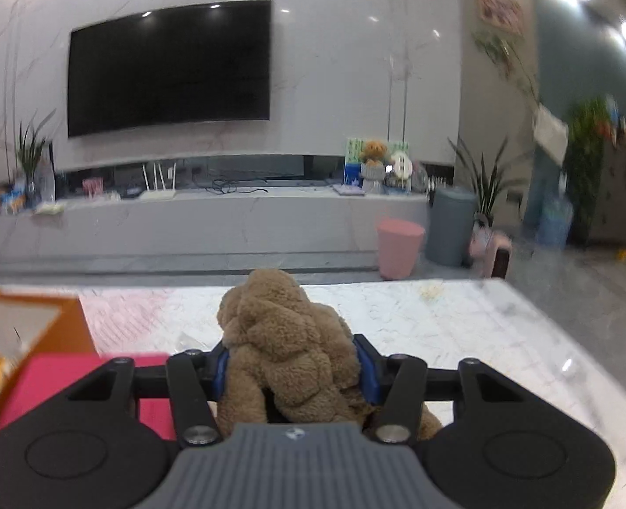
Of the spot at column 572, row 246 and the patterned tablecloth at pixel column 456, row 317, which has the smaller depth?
patterned tablecloth at pixel column 456, row 317
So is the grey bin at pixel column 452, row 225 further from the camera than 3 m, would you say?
No.
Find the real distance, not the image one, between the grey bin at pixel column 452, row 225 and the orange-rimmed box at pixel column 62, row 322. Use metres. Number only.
1.6
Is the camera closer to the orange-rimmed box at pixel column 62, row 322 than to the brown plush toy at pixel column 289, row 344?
No.
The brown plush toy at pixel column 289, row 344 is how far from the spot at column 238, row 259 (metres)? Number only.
1.6
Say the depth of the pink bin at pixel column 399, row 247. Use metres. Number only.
1.4
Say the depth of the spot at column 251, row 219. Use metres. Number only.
1.6
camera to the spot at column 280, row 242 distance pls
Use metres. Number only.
1.7
